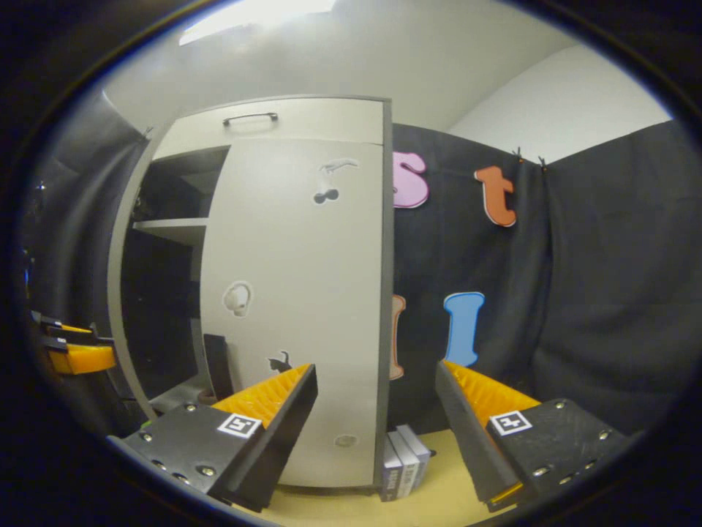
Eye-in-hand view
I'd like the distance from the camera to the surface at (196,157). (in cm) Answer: 34.4 centimetres
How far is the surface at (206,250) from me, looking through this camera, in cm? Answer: 29.6 centimetres
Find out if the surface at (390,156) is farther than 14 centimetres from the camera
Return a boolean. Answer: True
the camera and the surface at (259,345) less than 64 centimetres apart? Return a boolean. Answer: True
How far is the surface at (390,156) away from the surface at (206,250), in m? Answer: 0.333 metres
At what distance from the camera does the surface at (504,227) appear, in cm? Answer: 67.7 centimetres
